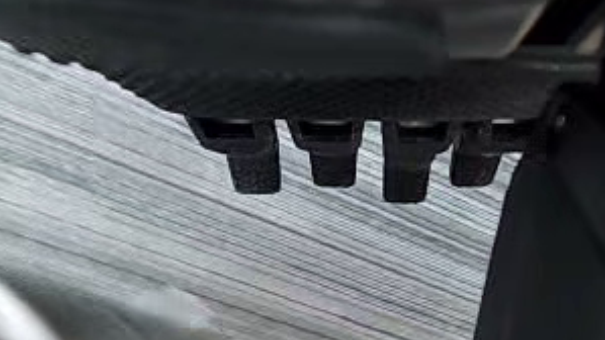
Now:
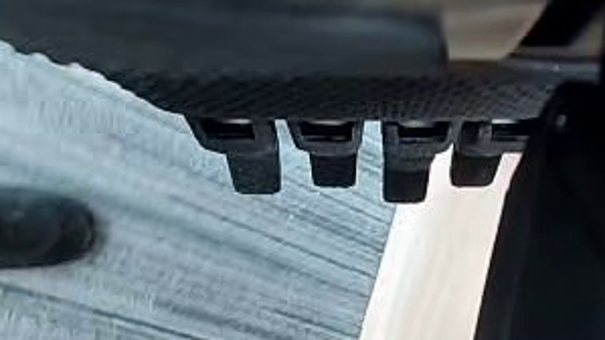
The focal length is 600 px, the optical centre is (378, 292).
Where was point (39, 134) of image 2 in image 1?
[235, 268]
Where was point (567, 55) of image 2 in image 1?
on the gripper
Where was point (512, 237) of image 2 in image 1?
on the gripper
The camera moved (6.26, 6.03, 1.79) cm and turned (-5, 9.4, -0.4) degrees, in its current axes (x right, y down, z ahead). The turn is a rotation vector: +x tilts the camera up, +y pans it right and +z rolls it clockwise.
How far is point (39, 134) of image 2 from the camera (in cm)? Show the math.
Match in image 1: (235, 268)
Lens distortion: small
With the camera's turn undone = (235, 268) rotated by (5, -9.4, 0.4) degrees = (124, 211)
Shift in x = 124 − 39 = 85 px
Pixels from centre = 124 − 378 = -254 px
Depth = (focal length × move right − pixels from centre × move ahead) ÷ shift = (600 × 6.26 − (-254) × 1.79) ÷ 85 = (3756 − (-454.66)) ÷ 85 = 4210.66 ÷ 85 = 49.5 cm
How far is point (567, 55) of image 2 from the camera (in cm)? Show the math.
Match in image 1: it moves with the camera, so can't triangulate
Estimated depth ≈ 5.9 cm
